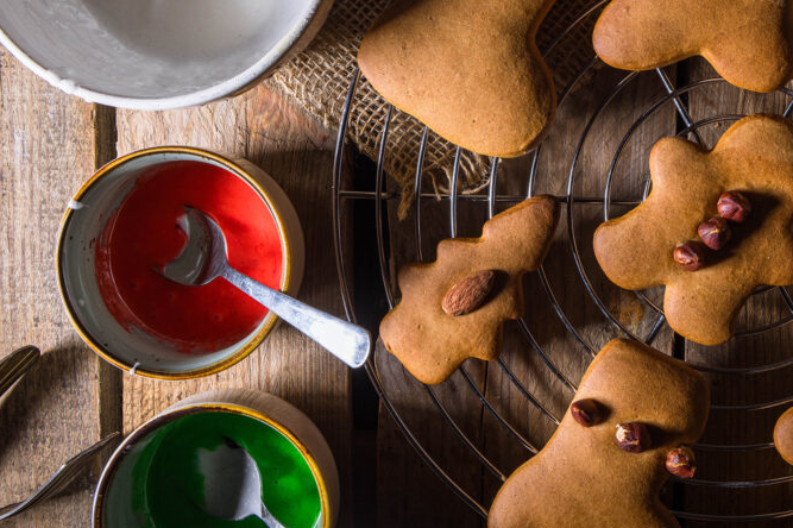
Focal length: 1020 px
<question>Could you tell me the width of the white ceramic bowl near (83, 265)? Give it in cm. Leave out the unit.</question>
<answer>8.8</answer>
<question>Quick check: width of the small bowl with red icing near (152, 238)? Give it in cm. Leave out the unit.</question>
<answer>9.1</answer>
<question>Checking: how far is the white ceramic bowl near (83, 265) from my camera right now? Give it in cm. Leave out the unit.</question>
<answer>36.8</answer>
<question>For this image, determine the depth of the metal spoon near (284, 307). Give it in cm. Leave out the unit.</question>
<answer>35.9</answer>
